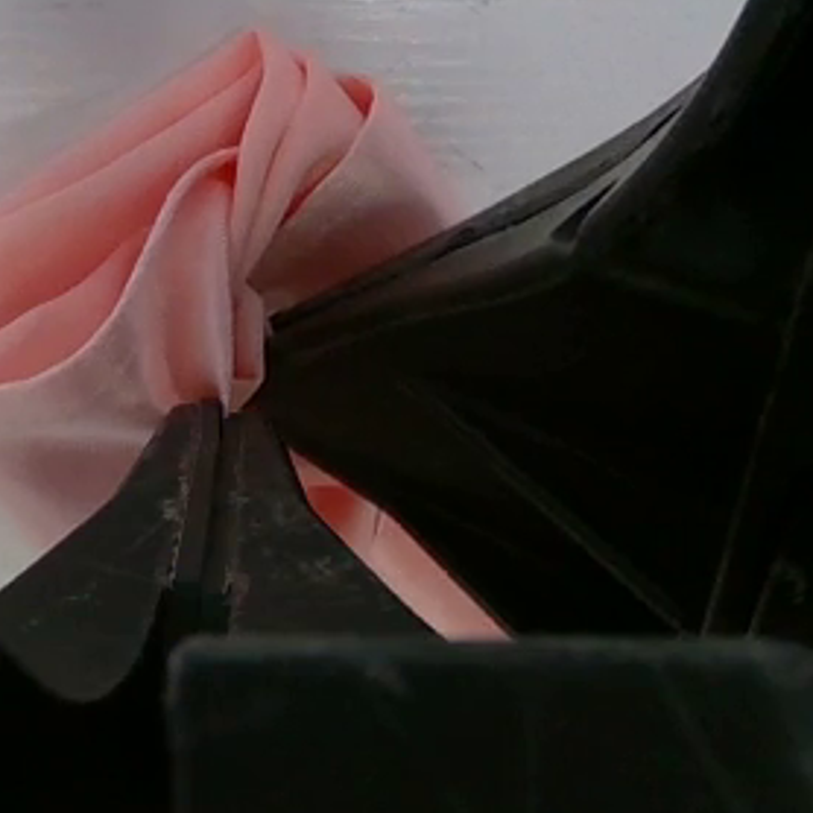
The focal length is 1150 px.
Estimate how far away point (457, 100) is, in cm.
19.1
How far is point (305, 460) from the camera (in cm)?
16.8
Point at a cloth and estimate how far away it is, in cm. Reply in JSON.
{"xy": [100, 302], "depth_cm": 15.1}
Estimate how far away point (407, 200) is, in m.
0.165
